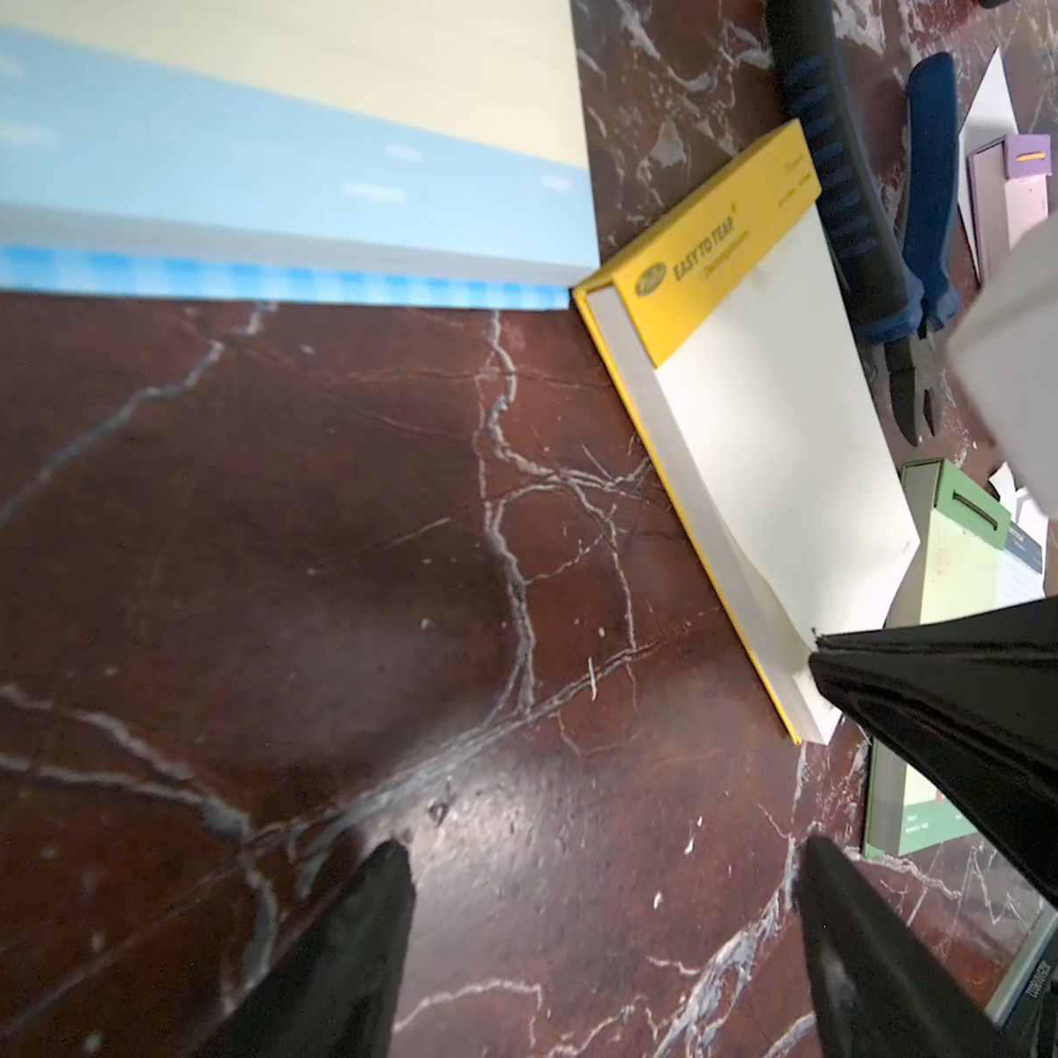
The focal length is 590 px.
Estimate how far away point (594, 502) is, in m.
0.136
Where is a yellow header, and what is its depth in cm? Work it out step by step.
Pixel: (683, 266)
Edge pixels: (682, 204), (743, 276)
Span in pixels = sqrt((743 - 682)**2 + (276 - 204)**2) = 94 px
Real span ~ 2.2 cm
Distance = focal length * real span / span in pixels = 590 * 2.2 / 94 = 13.8 cm
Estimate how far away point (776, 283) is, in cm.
16.2
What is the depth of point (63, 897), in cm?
7.6
